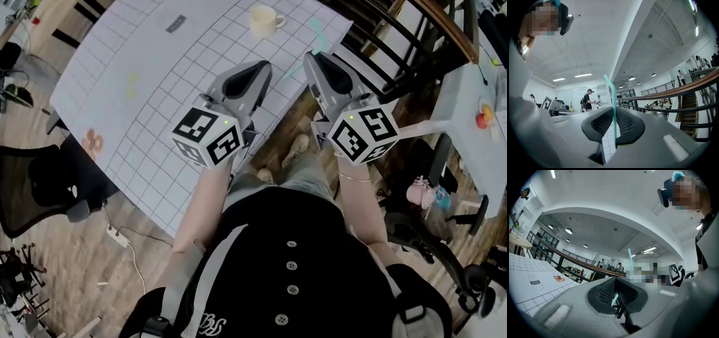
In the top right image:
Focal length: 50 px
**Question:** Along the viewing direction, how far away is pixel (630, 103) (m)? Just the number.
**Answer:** 7.452

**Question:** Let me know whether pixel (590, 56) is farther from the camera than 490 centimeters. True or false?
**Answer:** false

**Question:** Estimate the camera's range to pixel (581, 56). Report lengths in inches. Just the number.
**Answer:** 99.7

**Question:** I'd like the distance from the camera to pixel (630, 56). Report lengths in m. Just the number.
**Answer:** 3.191

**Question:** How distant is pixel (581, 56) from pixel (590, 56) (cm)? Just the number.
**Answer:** 59.2

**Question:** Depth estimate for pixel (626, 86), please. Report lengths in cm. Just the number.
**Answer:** 639.8

